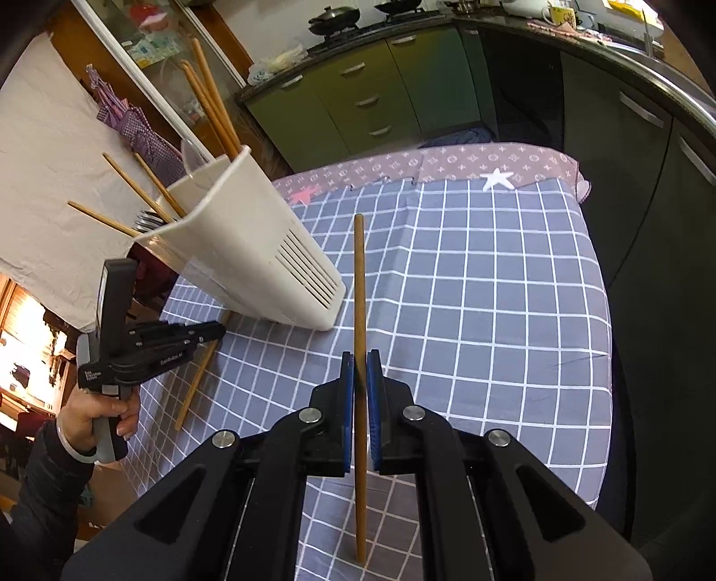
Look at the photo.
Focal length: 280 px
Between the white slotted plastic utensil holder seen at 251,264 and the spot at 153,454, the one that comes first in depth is the white slotted plastic utensil holder seen at 251,264.
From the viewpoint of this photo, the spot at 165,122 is 78.0 cm away.
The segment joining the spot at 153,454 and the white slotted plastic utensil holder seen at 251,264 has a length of 33.9 cm.
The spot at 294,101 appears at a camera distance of 125.9 cm.
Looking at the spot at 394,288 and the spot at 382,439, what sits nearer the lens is the spot at 382,439.
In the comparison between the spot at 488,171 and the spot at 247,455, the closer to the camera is the spot at 247,455.
